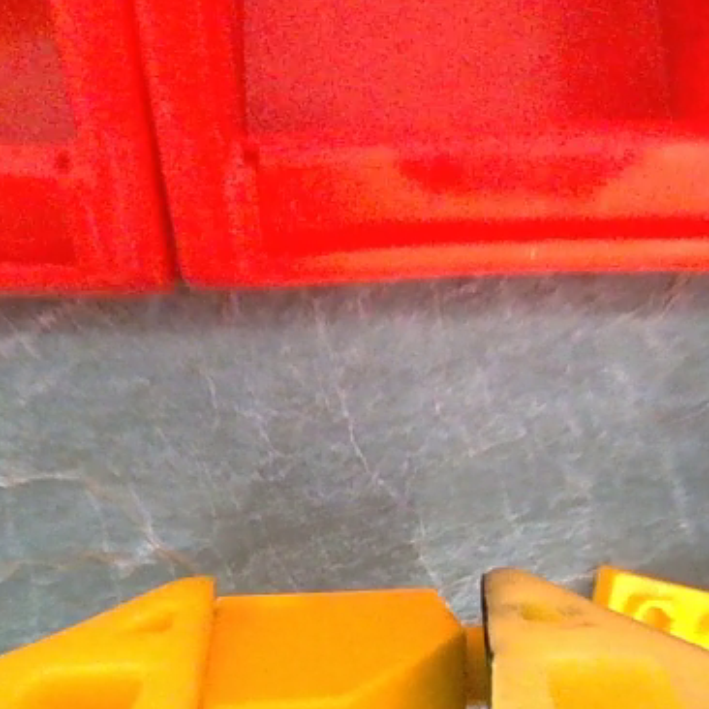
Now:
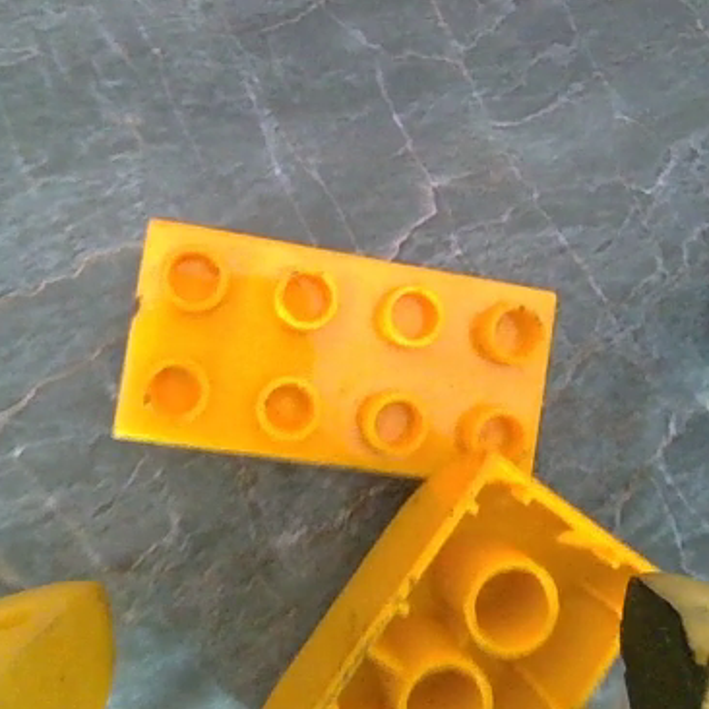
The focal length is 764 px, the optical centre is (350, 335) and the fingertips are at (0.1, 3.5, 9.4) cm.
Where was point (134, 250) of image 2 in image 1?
[584, 581]
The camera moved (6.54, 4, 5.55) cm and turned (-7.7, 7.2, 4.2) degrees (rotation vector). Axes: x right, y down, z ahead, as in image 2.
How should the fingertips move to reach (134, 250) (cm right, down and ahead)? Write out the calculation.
In image 1: (584, 581)
Lens distortion: small
Without the rotation = (584, 581) rotated by (7.7, -7.2, -4.2) degrees = (489, 453)
Disparity in x = 489 − 134 = 355 px
Pixels from centre = 489 − 350 = 139 px
Depth = (focal length × move right − pixels from centre × move ahead) / disparity = (764 × 6.54 − 139 × 5.55) / 355 = (4996.56 − 771.45) / 355 = 4225.11 / 355 = 11.9 cm
Right of the camera = (x − centre x) × depth / focal length = (134 − 350) × 11.9 / 764 = -3.4 cm
Down from the camera = (y − centre y) × depth / focal length = (250 − 335) × 11.9 / 764 = -1.3 cm
From the fingertips = (right, down, depth) − fingertips = (-3.4, -1.3, 11.9) − (0.1, 3.5, 9.4) = (-3.5, -4.8, 2.5) cm
Between the fingers? no
